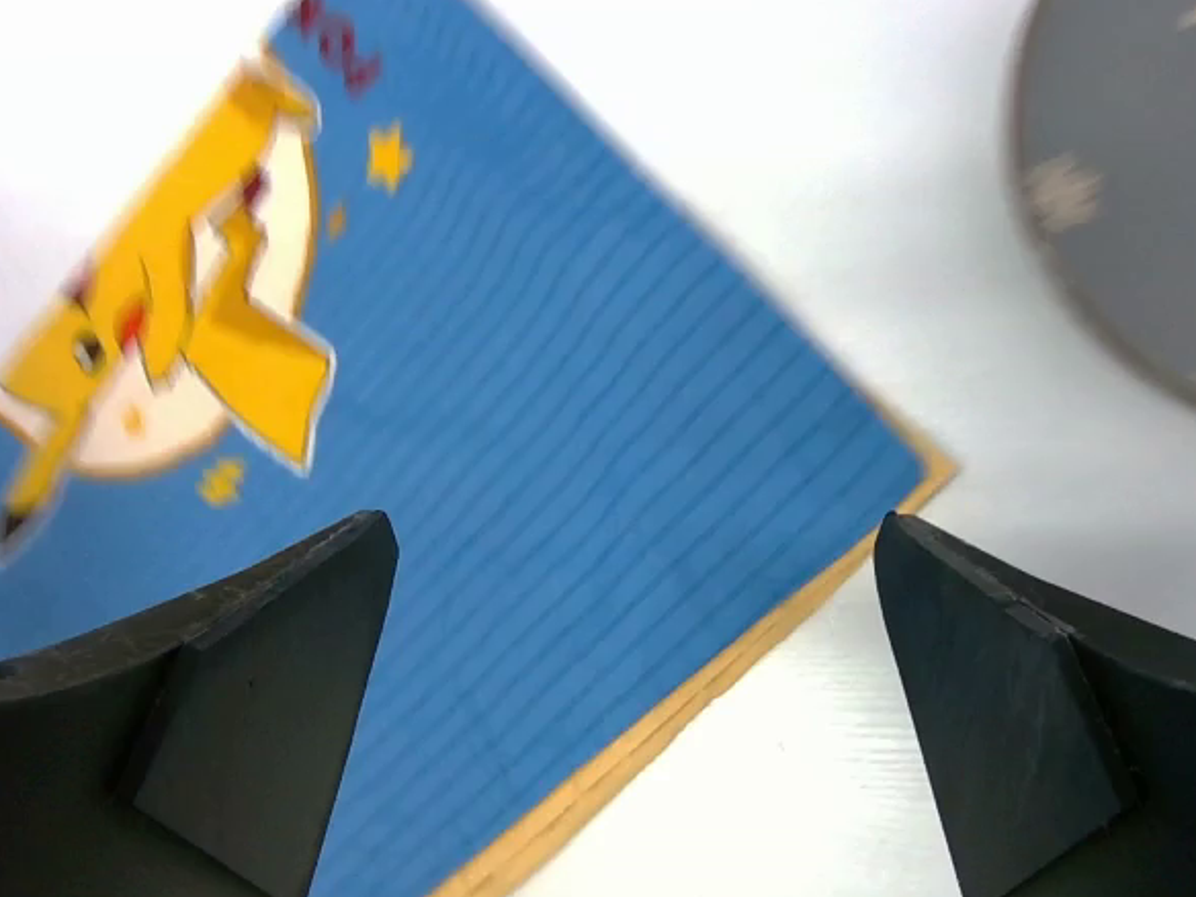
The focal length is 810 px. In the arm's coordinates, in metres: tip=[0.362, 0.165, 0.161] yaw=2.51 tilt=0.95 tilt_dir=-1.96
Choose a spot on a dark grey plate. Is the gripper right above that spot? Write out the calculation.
Dark grey plate: pixel (1180, 195)
Where the gripper would land: (771, 494)
Gap right in the picture ≈ 0.135 m
Gap up in the picture ≈ 0.097 m
Picture right, in the arm's axes = (cos(yaw), sin(yaw)) = (cos(2.51), sin(2.51)) = (-0.807, 0.590)
Picture up, in the arm's axes = (-sin(yaw), cos(yaw)) = (-0.590, -0.807)
Move = gap right * picture right + gap up * picture up = 0.135 * (-0.807, 0.590) + 0.097 * (-0.590, -0.807) = (-0.166, 0.001) m
Target = tip + move = (0.362, 0.165) + (-0.166, 0.001) = (0.196, 0.166) m
Length of the move = sqrt((-0.166)^2 + 0.001^2) = 0.166 m
Lined up (within 0.02 m)? 0.166 >= 0.02, so no
